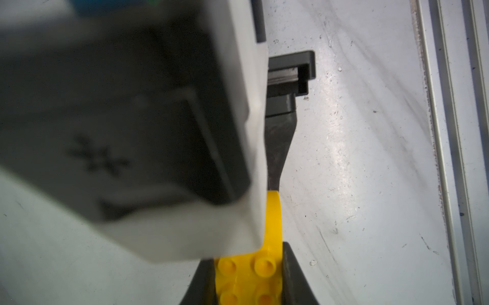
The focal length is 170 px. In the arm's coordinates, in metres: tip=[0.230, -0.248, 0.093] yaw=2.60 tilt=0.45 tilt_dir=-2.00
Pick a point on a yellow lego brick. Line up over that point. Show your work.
Yellow lego brick: pixel (248, 274)
Spot straight below the gripper: (253, 250)
Gap right in the picture ≈ -0.001 m
Gap up in the picture ≈ 0.003 m
Picture right, in the arm's axes = (cos(yaw), sin(yaw)) = (cos(2.60), sin(2.60)) = (-0.857, 0.516)
Picture up, in the arm's axes = (-sin(yaw), cos(yaw)) = (-0.516, -0.857)
Move = gap right · picture right + gap up · picture up = -0.001 · (-0.857, 0.516) + 0.003 · (-0.516, -0.857) = (-0.001, -0.003) m
New position = tip + move = (0.230, -0.248) + (-0.001, -0.003) = (0.229, -0.251) m
Distance to move = √((-0.001)² + (-0.003)²) = 0.003 m
Already lined up (within 0.02 m)? 0.003 < 0.02, so yes
